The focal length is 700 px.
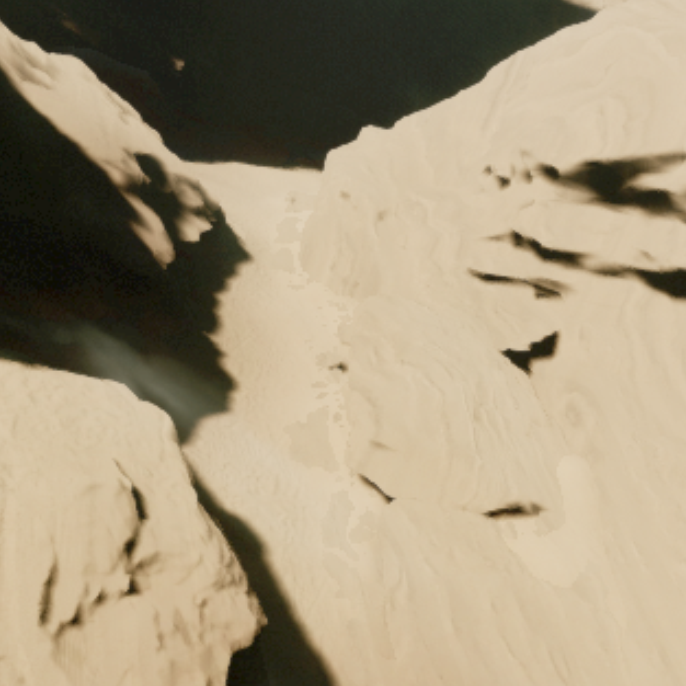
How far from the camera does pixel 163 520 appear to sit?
19.6 meters

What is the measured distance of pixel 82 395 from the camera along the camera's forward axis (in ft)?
77.6

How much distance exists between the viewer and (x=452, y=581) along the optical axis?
2647 cm

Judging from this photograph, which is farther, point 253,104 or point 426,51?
point 426,51

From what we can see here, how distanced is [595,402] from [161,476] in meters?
21.1

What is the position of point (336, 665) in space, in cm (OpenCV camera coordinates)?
(-18, 1193, 2537)

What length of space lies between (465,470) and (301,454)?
25.0 feet

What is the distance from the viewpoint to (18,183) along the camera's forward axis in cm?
3199

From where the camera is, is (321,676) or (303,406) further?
(303,406)

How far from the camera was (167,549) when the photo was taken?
19.1m

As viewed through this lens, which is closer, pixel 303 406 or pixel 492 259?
pixel 303 406

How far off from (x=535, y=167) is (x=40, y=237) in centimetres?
2362

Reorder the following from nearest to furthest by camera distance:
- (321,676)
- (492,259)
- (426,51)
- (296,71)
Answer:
(321,676) < (492,259) < (296,71) < (426,51)

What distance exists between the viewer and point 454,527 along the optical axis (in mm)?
28624

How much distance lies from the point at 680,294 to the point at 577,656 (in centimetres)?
1903

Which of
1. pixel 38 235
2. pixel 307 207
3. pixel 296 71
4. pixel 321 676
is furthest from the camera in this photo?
pixel 296 71

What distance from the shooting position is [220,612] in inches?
760

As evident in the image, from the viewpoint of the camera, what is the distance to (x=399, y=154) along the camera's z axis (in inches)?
1801

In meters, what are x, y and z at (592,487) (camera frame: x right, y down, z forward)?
(11.48, 6.67, 30.56)

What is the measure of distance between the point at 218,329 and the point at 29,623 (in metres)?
23.4

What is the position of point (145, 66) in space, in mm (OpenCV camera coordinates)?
(-15044, -21455, 59259)

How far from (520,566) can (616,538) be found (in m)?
4.76

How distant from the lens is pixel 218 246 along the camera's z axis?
44007mm
